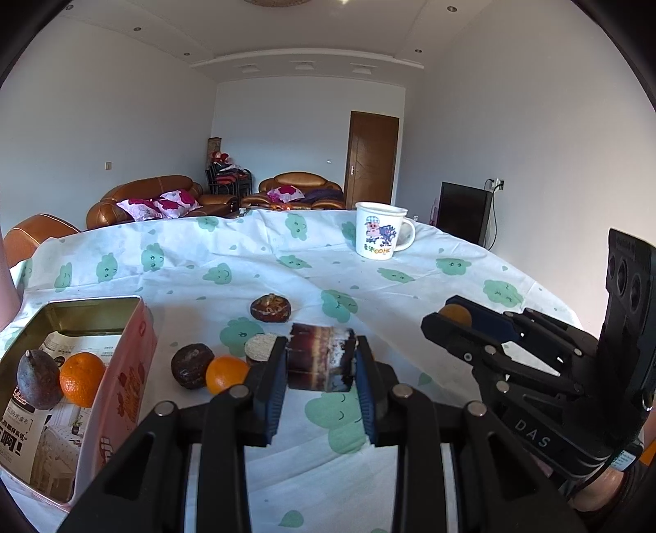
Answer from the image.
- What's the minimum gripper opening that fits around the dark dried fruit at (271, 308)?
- 3.0 centimetres.
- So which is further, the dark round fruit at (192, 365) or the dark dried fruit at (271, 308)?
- The dark dried fruit.
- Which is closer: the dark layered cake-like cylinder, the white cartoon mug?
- The dark layered cake-like cylinder.
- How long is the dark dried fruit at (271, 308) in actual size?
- 4.3 centimetres.
